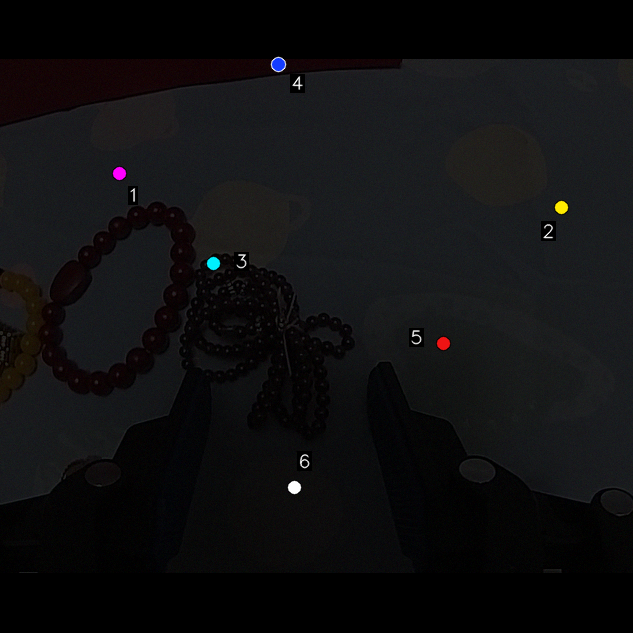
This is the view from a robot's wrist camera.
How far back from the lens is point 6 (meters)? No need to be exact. About 0.12 meters
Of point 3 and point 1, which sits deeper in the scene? Point 1
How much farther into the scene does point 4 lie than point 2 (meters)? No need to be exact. About 0.03 meters
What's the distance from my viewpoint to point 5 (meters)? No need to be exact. About 0.13 meters
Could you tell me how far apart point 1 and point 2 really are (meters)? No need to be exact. About 0.16 meters
